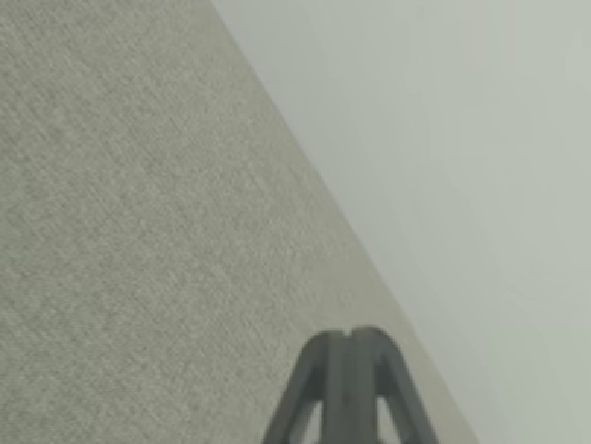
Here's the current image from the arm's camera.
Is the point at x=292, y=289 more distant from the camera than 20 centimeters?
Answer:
Yep.
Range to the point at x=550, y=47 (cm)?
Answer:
58.6 centimeters or so.
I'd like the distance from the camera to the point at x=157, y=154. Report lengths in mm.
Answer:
303 millimeters.
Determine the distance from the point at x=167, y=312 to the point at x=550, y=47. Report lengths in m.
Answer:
0.436 meters or so.
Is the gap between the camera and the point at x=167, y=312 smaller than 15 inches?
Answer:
Yep.
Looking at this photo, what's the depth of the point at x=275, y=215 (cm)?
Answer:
It's about 37.1 centimeters away.
